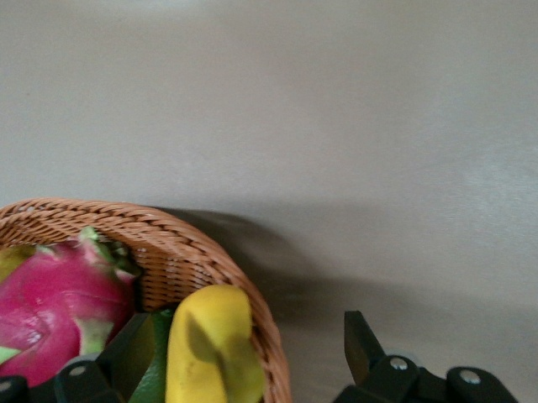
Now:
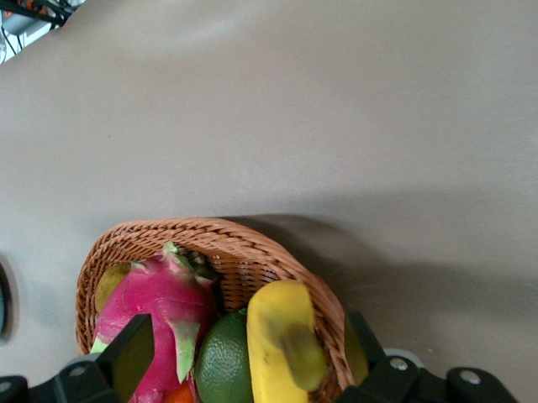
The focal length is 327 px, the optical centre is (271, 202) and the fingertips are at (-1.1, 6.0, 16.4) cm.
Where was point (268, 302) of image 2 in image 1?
[204, 308]
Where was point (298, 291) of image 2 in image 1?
[238, 299]
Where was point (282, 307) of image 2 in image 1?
[220, 315]
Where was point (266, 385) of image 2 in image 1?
[184, 397]
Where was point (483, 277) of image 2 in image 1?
[409, 298]
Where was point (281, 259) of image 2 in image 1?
[218, 260]
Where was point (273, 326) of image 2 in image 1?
[207, 335]
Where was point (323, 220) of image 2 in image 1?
[264, 225]
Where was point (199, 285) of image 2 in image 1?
[118, 279]
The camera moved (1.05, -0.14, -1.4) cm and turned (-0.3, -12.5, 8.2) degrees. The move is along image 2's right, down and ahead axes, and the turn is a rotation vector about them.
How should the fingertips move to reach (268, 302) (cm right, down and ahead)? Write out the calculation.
Match in image 1: (204, 308)
Lens distortion: small
Without the rotation = (204, 308) rotated by (0.3, 12.5, -8.2) degrees = (291, 308)
Disparity in x = 291 - 268 = 23 px
Pixels from centre = 291 - 271 = 20 px
Depth = (focal length * move right - pixels from centre * move ahead) / disparity = (327 * 1.05 - 20 * (-1.4)) / 23 = (343.35 - (-28)) / 23 = 371.35 / 23 = 16.1 cm
Right of the camera = (x - centre x) * depth / focal length = (268 - 271) * 16.1 / 327 = -0.1 cm
Down from the camera = (y - centre y) * depth / focal length = (302 - 202) * 16.1 / 327 = 4.9 cm
Offset = (right, down, depth) - fingertips = (-0.1, 4.9, 16.1) - (-1.1, 6.0, 16.4) = (1.0, -1.1, -0.3) cm
Between the fingers? maybe
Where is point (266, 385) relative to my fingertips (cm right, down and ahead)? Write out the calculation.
Match in image 1: (184, 397)
Lens distortion: small
Without the rotation = (184, 397) rotated by (0.3, 12.5, -8.2) degrees = (285, 395)
Disparity in x = 285 - 266 = 19 px
Pixels from centre = 285 - 271 = 14 px
Depth = (focal length * move right - pixels from centre * move ahead) / disparity = (327 * 1.05 - 14 * (-1.4)) / 19 = (343.35 - (-19.6)) / 19 = 362.95 / 19 = 19.1 cm
Right of the camera = (x - centre x) * depth / focal length = (266 - 271) * 19.1 / 327 = -0.3 cm
Down from the camera = (y - centre y) * depth / focal length = (385 - 202) * 19.1 / 327 = 10.7 cm
Offset = (right, down, depth) - fingertips = (-0.3, 10.7, 19.1) - (-1.1, 6.0, 16.4) = (0.8, 4.7, 2.7) cm
Between the fingers? no
